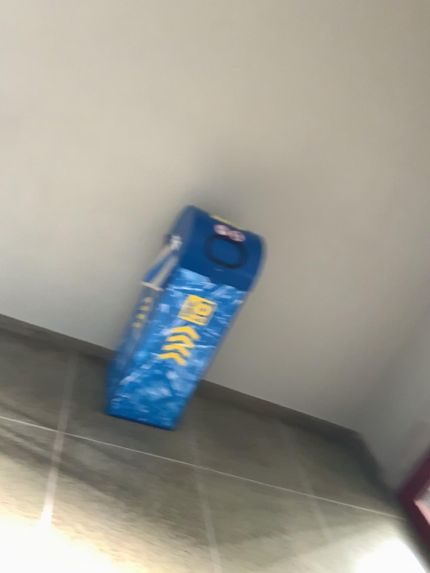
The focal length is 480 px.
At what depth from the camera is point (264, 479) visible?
8.07 feet

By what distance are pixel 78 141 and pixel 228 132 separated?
0.74m

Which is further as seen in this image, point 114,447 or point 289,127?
point 289,127

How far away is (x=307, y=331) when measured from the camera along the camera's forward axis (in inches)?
117

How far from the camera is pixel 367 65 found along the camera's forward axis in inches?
94.5

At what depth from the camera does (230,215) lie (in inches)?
102

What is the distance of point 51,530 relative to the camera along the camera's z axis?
1.66 meters

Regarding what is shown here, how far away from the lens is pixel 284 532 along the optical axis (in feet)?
7.16

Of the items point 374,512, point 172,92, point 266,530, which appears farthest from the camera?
point 374,512

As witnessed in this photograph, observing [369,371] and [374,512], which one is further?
[369,371]

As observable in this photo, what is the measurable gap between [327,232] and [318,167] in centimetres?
38

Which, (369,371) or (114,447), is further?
(369,371)

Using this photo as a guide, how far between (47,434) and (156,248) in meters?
1.08

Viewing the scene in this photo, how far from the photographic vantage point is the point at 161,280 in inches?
89.5

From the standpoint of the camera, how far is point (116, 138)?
2.34 metres

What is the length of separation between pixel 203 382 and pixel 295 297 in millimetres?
766

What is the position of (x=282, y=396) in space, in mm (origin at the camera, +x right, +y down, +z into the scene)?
(431, 726, 3123)

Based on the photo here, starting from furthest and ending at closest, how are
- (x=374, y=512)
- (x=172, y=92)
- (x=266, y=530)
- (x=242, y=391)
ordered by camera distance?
1. (x=242, y=391)
2. (x=374, y=512)
3. (x=172, y=92)
4. (x=266, y=530)

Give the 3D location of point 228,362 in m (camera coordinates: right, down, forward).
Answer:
(0.08, 0.48, 2.96)

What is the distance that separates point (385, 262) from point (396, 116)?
0.82 meters

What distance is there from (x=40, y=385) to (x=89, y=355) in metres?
0.43

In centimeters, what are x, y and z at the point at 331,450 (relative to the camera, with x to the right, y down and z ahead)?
(74, 106, 306)

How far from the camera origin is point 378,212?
2.73 metres
